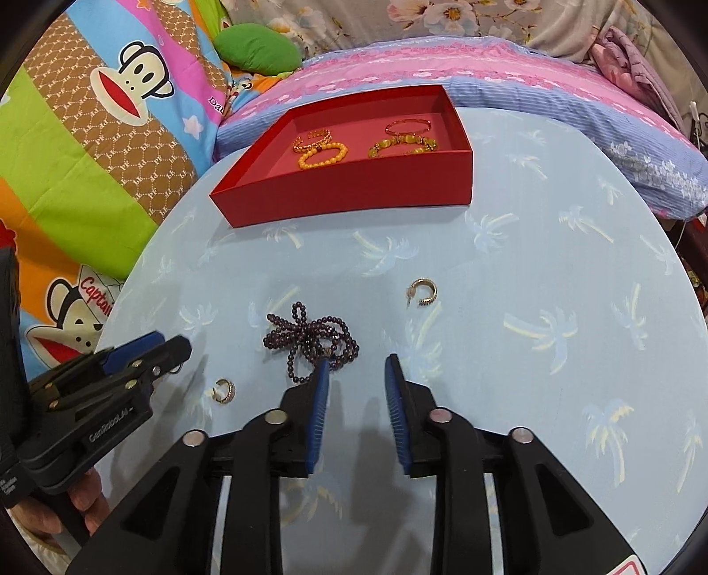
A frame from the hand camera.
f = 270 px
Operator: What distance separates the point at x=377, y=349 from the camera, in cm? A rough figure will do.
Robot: 16 centimeters or so.
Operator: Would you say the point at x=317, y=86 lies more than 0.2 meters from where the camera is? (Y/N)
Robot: Y
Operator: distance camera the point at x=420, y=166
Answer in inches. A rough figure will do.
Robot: It's 7 inches away.
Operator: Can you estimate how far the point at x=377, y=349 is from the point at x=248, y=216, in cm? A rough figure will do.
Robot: roughly 19 centimeters
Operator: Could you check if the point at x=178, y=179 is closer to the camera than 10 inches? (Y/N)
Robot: N
